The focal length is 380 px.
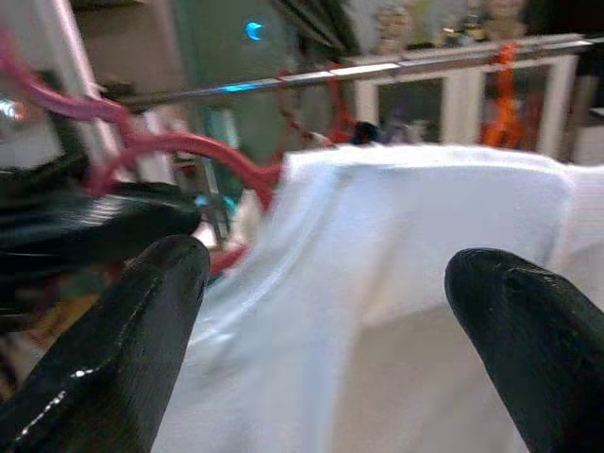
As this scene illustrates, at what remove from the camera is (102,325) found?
0.206 ft

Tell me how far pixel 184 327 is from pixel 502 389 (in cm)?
7.2

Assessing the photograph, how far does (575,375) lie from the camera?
0.202 ft

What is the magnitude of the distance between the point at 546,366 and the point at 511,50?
586mm

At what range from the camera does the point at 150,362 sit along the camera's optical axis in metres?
0.069

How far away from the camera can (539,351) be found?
69 mm

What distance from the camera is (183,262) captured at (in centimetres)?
8.5

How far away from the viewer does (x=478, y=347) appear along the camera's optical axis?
90 mm

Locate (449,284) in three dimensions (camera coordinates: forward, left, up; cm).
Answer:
(10.1, -3.9, -1.6)

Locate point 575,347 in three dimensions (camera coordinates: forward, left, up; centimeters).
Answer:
(6.1, -4.4, -2.0)

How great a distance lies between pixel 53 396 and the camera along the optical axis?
0.054m

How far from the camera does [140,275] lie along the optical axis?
0.074 m

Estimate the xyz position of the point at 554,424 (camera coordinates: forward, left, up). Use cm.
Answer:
(6.7, -4.5, -3.6)

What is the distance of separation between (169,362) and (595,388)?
0.075 metres

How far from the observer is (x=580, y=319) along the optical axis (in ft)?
0.209

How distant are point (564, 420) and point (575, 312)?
0.018 metres
